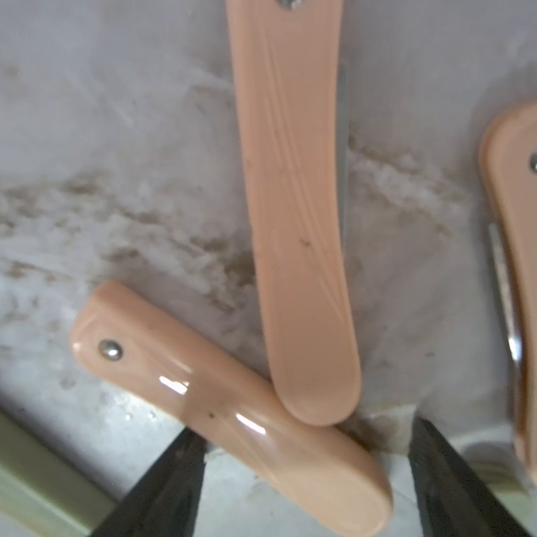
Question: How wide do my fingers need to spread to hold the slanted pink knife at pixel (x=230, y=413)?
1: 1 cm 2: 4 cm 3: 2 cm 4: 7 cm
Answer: 3

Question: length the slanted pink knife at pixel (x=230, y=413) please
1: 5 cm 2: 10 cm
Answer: 2

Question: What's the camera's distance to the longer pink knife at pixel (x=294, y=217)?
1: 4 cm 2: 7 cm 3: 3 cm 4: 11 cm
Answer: 2

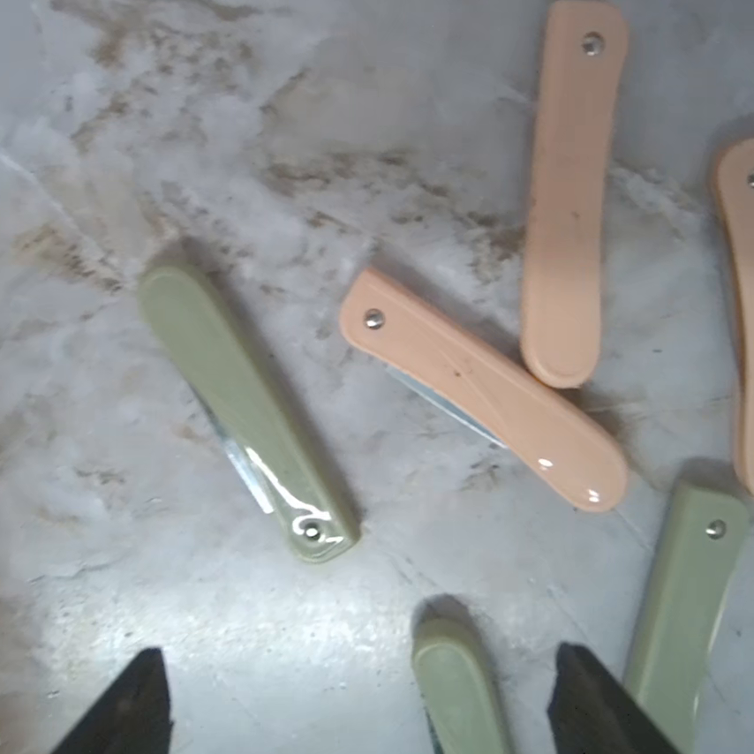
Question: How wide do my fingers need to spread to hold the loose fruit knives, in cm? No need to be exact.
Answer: 2 cm

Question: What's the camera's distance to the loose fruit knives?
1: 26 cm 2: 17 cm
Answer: 2

